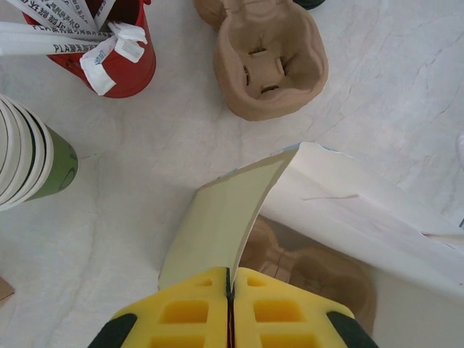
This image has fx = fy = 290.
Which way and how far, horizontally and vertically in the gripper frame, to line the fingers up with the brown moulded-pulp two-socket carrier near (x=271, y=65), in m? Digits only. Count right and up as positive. +0.049, +0.043
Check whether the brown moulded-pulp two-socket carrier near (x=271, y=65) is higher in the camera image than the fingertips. yes
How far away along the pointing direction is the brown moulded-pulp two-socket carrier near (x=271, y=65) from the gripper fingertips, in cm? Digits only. 27.2
